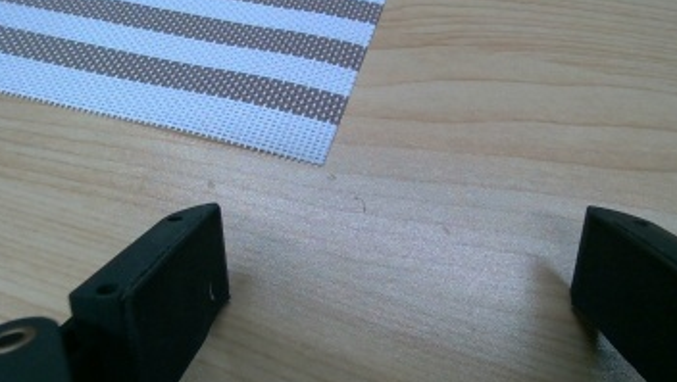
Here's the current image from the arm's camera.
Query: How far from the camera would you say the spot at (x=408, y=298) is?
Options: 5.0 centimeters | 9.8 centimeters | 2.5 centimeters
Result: 9.8 centimeters
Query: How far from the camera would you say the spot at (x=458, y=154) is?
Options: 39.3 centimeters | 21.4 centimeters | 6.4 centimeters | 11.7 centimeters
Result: 11.7 centimeters
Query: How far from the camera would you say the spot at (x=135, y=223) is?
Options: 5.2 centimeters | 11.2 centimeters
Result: 11.2 centimeters
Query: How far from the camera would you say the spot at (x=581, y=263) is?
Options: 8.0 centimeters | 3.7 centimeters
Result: 8.0 centimeters
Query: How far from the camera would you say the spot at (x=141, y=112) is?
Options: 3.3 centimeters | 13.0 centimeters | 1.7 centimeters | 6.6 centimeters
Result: 13.0 centimeters
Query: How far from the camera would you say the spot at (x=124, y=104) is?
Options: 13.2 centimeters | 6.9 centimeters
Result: 13.2 centimeters
